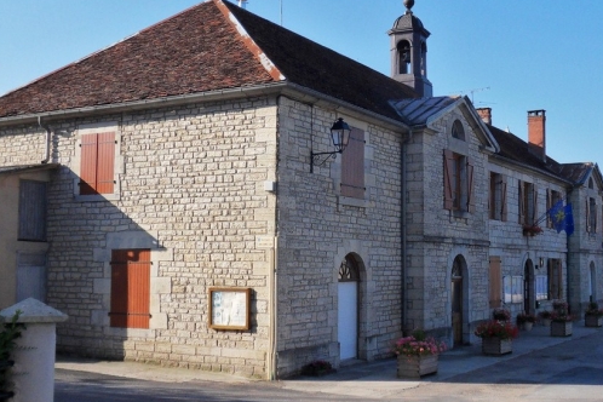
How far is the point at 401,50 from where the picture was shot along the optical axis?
23.6 m

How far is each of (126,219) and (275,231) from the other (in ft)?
11.6

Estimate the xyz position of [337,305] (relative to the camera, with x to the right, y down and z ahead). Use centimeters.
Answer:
(69, 202, 1492)

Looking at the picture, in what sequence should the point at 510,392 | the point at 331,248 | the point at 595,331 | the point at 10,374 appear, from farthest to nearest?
the point at 595,331
the point at 331,248
the point at 510,392
the point at 10,374

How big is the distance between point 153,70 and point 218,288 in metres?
4.87

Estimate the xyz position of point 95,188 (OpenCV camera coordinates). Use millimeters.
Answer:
(-4135, -259, 15804)

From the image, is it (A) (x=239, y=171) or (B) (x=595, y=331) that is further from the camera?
(B) (x=595, y=331)

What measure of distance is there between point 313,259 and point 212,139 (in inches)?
113

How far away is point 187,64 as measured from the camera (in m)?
15.5

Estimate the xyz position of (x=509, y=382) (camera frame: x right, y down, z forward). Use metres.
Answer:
(3.70, 3.23, 13.68)

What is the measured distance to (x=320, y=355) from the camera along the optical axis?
14.3 m

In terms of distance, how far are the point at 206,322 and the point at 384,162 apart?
17.4 ft

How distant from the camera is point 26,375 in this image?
19.2ft

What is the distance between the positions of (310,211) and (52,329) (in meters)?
8.50

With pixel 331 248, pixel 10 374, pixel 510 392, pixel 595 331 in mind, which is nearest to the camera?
pixel 10 374

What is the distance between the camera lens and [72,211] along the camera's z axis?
1606cm

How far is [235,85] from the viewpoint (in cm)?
1386

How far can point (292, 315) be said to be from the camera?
13.6 metres

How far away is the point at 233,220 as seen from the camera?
45.9ft

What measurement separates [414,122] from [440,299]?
4113mm

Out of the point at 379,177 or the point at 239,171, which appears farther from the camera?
the point at 379,177

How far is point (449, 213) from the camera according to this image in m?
18.4

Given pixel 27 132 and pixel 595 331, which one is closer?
pixel 27 132
